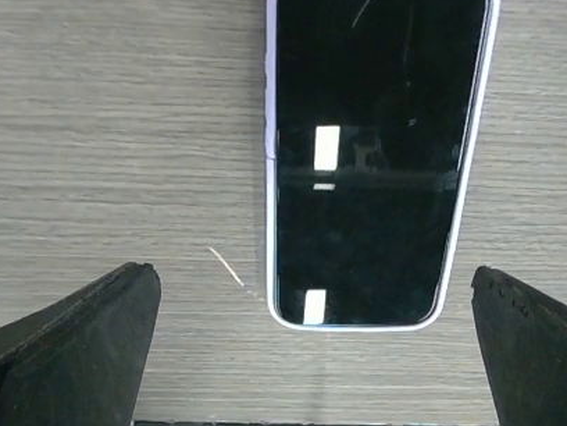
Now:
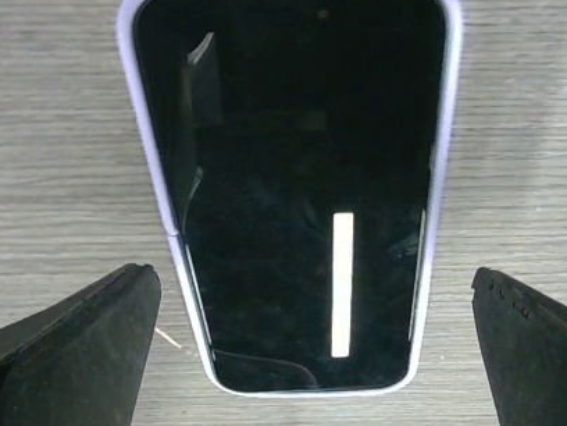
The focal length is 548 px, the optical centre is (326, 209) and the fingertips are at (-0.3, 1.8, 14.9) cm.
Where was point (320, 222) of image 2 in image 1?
[384, 155]
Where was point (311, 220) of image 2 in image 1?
[378, 153]
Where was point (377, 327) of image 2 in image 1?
[415, 260]
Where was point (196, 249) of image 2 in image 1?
[286, 173]
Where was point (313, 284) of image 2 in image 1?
[371, 213]
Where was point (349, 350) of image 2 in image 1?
[390, 282]
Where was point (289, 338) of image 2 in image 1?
[344, 267]
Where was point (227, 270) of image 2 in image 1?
[307, 193]
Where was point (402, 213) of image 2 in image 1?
[446, 152]
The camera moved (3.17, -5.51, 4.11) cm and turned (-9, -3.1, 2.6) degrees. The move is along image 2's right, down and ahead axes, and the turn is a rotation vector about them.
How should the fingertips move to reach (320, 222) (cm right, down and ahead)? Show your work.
Match in image 1: (384, 155)
Lens distortion: small
With the camera's turn undone = (384, 155) rotated by (9, 3.1, -2.6) degrees = (412, 62)
Parallax in y = 62 - 222 = -160 px
Pixels from centre = 62 - 209 = -147 px
Depth = (focal length × move down - pixels from centre × move ahead) / parallax = (548 × (-5.51) - (-147) × 4.11) / (-160) = (-3019.48 - (-604.17)) / (-160) = -2415.31 / (-160) = 15.1 cm
Right of the camera = (x - centre x) × depth / focal length = (320 - 326) × 15.1 / 548 = -0.2 cm
Down from the camera = (y - centre y) × depth / focal length = (222 - 209) × 15.1 / 548 = 0.4 cm
Offset = (right, down, depth) - fingertips = (-0.2, 0.4, 15.1) - (-0.3, 1.8, 14.9) = (0.1, -1.4, 0.2) cm
Between the fingers? maybe
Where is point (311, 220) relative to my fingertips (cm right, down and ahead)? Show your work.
Match in image 1: (378, 153)
Lens distortion: small
With the camera's turn undone = (378, 153) rotated by (9, 3.1, -2.6) degrees = (405, 60)
Parallax in y = 60 - 220 = -160 px
Pixels from centre = 60 - 209 = -149 px
Depth = (focal length × move down - pixels from centre × move ahead) / parallax = (548 × (-5.51) - (-149) × 4.11) / (-160) = (-3019.48 - (-612.39)) / (-160) = -2407.09 / (-160) = 15.0 cm
Right of the camera = (x - centre x) × depth / focal length = (311 - 326) × 15.0 / 548 = -0.4 cm
Down from the camera = (y - centre y) × depth / focal length = (220 - 209) × 15.0 / 548 = 0.3 cm
Offset = (right, down, depth) - fingertips = (-0.4, 0.3, 15.0) - (-0.3, 1.8, 14.9) = (-0.1, -1.5, 0.1) cm
Between the fingers? maybe
